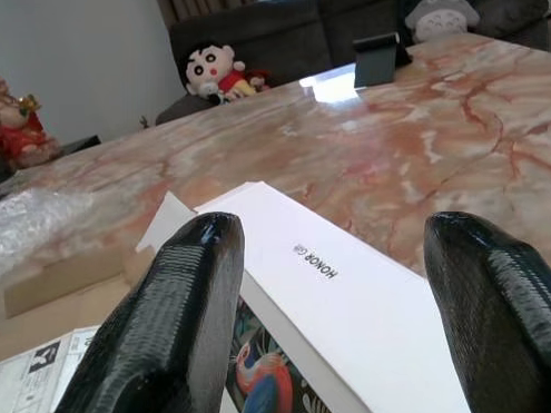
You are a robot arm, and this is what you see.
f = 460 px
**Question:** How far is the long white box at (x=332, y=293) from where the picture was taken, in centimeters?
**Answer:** 20.7 centimeters, roughly.

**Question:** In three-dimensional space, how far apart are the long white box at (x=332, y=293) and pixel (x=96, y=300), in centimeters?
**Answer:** Approximately 20.4 centimeters.

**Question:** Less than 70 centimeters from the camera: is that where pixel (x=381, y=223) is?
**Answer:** Yep.

